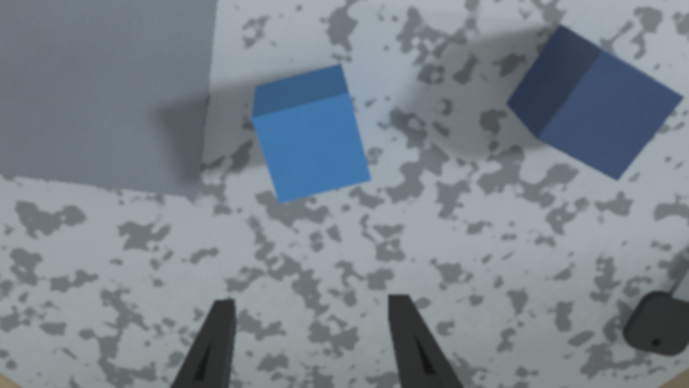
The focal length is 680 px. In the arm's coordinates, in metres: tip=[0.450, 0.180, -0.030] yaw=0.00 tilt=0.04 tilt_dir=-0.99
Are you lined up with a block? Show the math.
Block: at (309, 134)
Where the gripper would land: (302, 162)
Offset right in the picture ≈ 0.002 m
Offset up in the picture ≈ 0.009 m
Picture right, in the arm's axes = (cos(yaw), sin(yaw)) = (cos(0.00), sin(0.00)) = (1.000, 0.000)
Picture up, in the arm's axes = (-sin(yaw), cos(yaw)) = (0.000, 1.000)
Move = offset right × picture right + offset up × picture up = 0.002 × (1.000, 0.000) + 0.009 × (0.000, 1.000) = (0.002, 0.009) m
New position = tip + move = (0.450, 0.180) + (0.002, 0.009) = (0.452, 0.189) m
Length of the move = √(0.002² + 0.009²) = 0.009 m
Lined up (within 0.02 m)? 0.009 < 0.02, so yes
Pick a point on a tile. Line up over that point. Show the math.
Tile: at (71, 47)
Where the gripper would land: (302, 162)
Offset right in the picture ≈ -0.070 m
Offset up in the picture ≈ 0.031 m
Picture right, in the arm's axes = (cos(yaw), sin(yaw)) = (cos(0.00), sin(0.00)) = (1.000, 0.000)
Picture up, in the arm's axes = (-sin(yaw), cos(yaw)) = (0.000, 1.000)
Move = offset right × picture right + offset up × picture up = -0.070 × (1.000, 0.000) + 0.031 × (0.000, 1.000) = (-0.070, 0.031) m
New position = tip + move = (0.450, 0.180) + (-0.070, 0.031) = (0.380, 0.211) m
Length of the move = √((-0.070)² + 0.031²) = 0.077 m
Lined up before moving (within 0.02 m)? 0.077 ≥ 0.02, so no
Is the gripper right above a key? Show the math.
Key: at (673, 309)
Where the gripper would land: (302, 162)
Offset right in the picture ≈ 0.140 m
Offset up in the picture ≈ -0.079 m
Picture right, in the arm's axes = (cos(yaw), sin(yaw)) = (cos(0.00), sin(0.00)) = (1.000, 0.000)
Picture up, in the arm's axes = (-sin(yaw), cos(yaw)) = (0.000, 1.000)
Move = offset right × picture right + offset up × picture up = 0.140 × (1.000, 0.000) + (-0.079) × (0.000, 1.000) = (0.140, -0.079) m
New position = tip + move = (0.450, 0.180) + (0.140, -0.079) = (0.590, 0.101) m
Length of the move = √(0.140² + (-0.079)²) = 0.161 m
Lined up (within 0.02 m)? 0.161 ≥ 0.02, so no
